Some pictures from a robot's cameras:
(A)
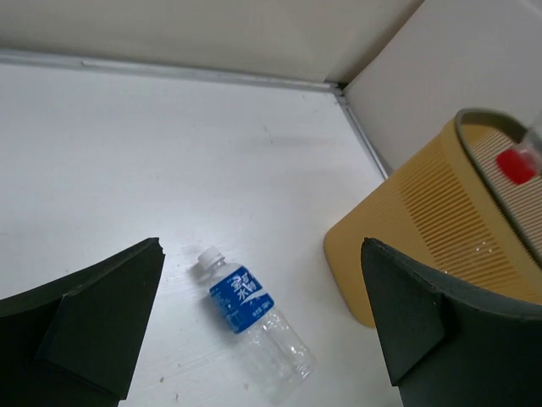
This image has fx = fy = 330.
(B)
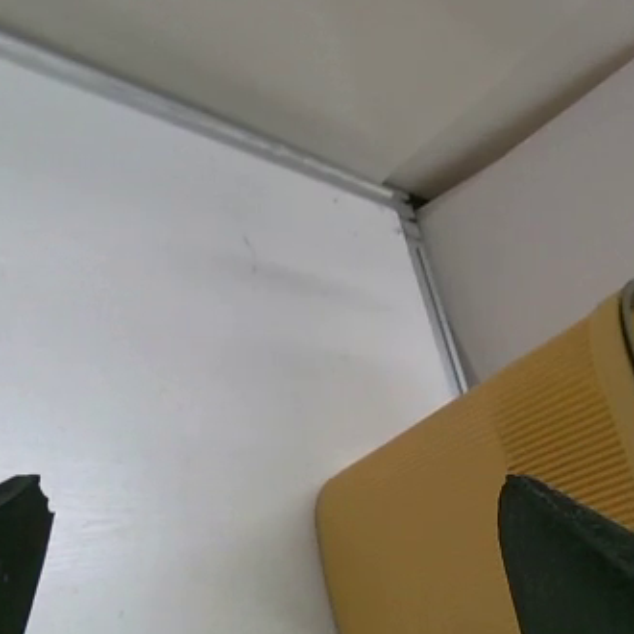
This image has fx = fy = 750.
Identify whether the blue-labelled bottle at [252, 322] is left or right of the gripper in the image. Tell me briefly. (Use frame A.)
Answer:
Confirmed: left.
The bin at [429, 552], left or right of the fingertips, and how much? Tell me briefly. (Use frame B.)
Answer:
About 0.099m to the right.
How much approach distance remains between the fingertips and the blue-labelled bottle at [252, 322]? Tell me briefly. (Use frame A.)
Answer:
The blue-labelled bottle at [252, 322]: 0.069m.
